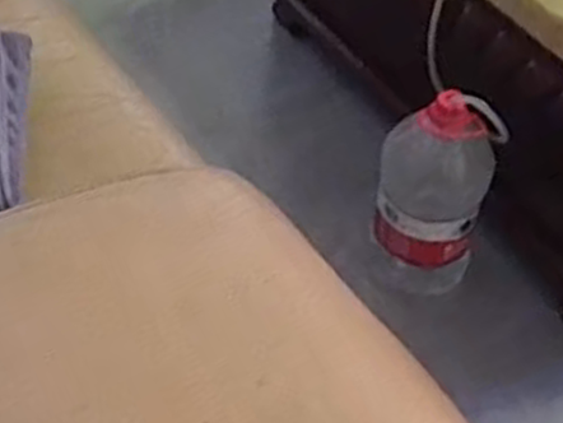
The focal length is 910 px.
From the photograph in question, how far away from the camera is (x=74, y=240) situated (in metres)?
0.70

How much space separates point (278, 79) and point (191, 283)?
1409 millimetres

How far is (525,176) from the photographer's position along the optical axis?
1.50m

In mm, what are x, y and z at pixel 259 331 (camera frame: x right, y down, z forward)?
(-16, 88, 665)

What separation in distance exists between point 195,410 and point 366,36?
1.22 meters

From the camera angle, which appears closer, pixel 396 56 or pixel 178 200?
pixel 178 200

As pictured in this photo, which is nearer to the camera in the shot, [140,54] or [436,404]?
[436,404]

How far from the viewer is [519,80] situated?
1.36 metres

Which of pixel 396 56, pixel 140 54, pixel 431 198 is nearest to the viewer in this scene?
pixel 431 198

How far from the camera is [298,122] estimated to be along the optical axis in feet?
6.74

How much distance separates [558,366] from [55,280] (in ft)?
3.12

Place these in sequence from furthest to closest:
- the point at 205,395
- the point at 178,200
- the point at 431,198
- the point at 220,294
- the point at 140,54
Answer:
1. the point at 140,54
2. the point at 431,198
3. the point at 178,200
4. the point at 220,294
5. the point at 205,395

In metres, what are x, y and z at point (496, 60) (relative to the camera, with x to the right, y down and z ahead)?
(0.327, -0.230, 1.389)

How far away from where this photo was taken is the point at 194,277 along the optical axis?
70.4 cm

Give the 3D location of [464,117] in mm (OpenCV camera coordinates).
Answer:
(255, -130, 1272)

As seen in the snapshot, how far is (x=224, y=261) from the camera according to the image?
0.72 m

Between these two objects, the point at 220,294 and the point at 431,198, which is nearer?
the point at 220,294

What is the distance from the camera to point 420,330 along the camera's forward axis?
58.54 inches

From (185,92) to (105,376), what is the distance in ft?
5.30

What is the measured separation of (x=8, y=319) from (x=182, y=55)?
159.0 cm

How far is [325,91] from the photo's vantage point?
201.4 centimetres

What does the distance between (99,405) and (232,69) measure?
1.59 metres

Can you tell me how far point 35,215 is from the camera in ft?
2.33
